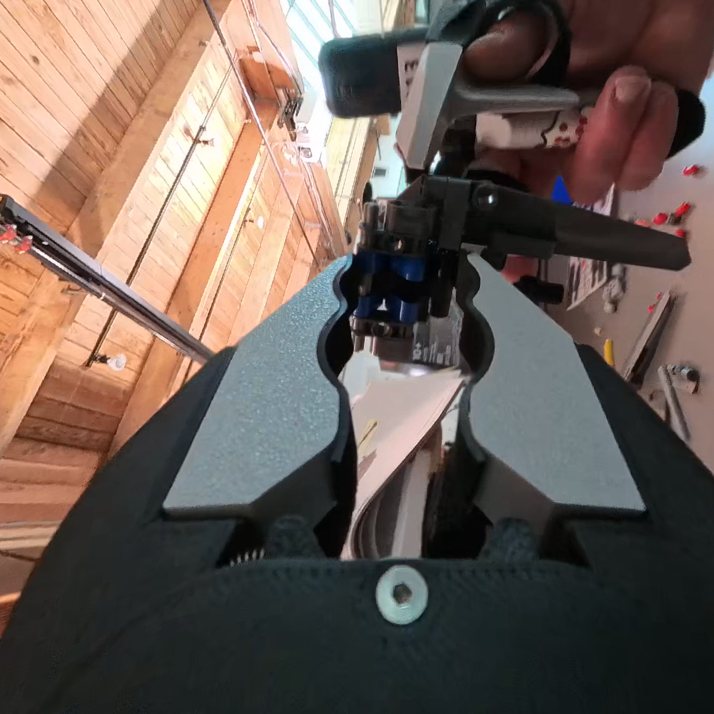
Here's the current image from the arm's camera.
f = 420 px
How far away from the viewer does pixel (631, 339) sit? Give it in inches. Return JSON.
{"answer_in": 13.2}
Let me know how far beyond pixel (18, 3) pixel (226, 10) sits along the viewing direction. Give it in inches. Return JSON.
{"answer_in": 51.6}
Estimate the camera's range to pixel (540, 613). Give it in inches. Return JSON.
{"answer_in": 2.0}
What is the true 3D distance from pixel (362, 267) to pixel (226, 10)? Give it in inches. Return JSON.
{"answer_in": 192.6}
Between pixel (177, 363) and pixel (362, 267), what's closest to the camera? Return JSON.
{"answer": "pixel (362, 267)"}
